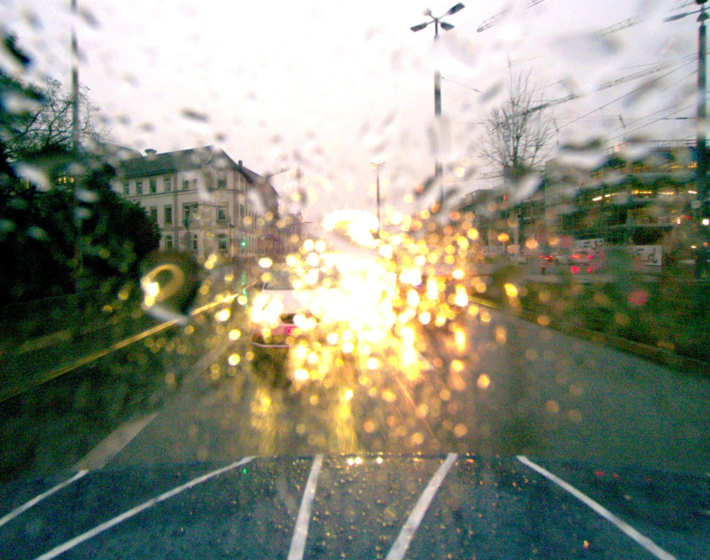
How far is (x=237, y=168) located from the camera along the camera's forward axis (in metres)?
46.3

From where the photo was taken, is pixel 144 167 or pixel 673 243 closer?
pixel 673 243

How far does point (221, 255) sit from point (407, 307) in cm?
3878

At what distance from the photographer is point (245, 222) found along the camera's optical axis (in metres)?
49.5

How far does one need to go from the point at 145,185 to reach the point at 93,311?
48563mm

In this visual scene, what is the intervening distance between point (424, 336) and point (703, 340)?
5931 millimetres

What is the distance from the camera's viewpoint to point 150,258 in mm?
12154

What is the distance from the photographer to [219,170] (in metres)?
45.2

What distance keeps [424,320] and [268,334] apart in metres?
6.80

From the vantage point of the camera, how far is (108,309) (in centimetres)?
803

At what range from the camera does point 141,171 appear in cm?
4875

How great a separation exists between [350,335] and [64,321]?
5.09 metres

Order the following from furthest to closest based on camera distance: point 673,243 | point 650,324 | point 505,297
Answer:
1. point 673,243
2. point 505,297
3. point 650,324

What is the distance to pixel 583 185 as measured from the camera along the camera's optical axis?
71319mm

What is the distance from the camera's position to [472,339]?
7.58m

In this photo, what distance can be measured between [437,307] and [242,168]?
135ft

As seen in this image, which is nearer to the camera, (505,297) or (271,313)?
(271,313)

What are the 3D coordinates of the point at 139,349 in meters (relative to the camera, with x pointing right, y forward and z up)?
(-4.12, 7.21, -1.32)

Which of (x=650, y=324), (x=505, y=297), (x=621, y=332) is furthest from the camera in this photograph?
(x=505, y=297)

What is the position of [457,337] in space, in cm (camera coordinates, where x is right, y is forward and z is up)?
(190, 784, -108)

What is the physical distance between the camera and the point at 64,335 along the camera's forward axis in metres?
6.67

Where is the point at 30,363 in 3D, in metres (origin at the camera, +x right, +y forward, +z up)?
(-5.10, 5.79, -1.30)
